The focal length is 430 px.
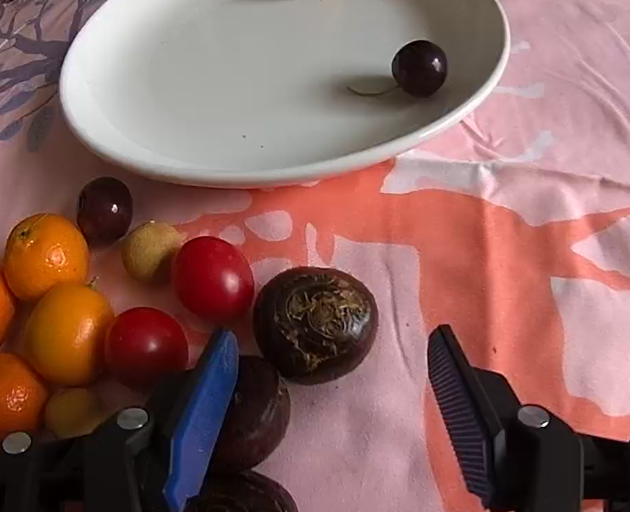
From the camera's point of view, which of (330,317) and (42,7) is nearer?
(330,317)

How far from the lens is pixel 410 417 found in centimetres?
13.6

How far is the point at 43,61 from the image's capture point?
10.31 inches

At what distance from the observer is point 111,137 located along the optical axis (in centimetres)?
17.6

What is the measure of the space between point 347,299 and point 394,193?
0.063m

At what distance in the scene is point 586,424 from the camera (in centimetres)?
12.4

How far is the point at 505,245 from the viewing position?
0.161m

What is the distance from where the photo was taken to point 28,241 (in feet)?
0.463

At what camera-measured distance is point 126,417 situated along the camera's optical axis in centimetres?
7.7

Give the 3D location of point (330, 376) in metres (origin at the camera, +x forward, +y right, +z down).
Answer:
(0.135, 0.005, 0.039)

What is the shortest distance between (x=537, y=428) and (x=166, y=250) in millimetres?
135

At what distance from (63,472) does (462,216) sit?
16.4cm

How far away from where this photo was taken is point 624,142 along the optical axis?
0.179 metres

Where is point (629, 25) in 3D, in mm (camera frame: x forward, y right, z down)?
(231, 249, -179)

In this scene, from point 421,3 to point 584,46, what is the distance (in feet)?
0.385

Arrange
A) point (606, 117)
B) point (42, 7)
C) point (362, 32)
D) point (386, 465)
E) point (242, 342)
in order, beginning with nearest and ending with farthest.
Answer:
1. point (386, 465)
2. point (242, 342)
3. point (606, 117)
4. point (362, 32)
5. point (42, 7)

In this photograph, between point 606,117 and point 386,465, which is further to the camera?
point 606,117
